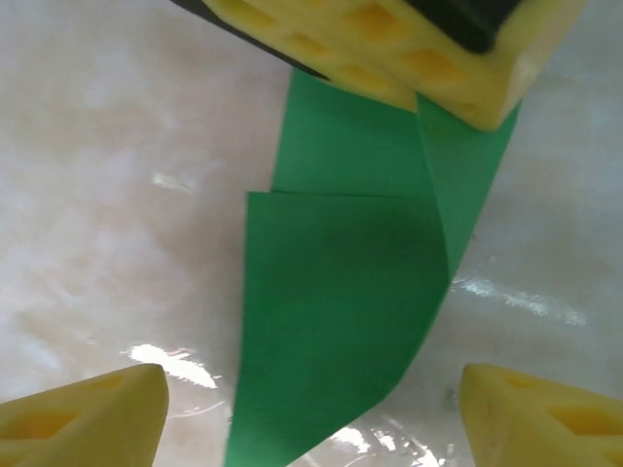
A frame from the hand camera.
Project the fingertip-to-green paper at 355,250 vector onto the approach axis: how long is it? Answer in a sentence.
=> Along the tool axis, the green paper at 355,250 sits beyond the tool tip by 3.4 cm.
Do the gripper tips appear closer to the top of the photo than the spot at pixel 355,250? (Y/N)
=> N.
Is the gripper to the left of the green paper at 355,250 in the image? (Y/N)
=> Y
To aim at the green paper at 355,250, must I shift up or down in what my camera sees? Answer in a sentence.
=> To aim directly at the green paper at 355,250, the end effector must shift, in its own camera frame, up.
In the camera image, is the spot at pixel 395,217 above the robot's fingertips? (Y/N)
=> Y.
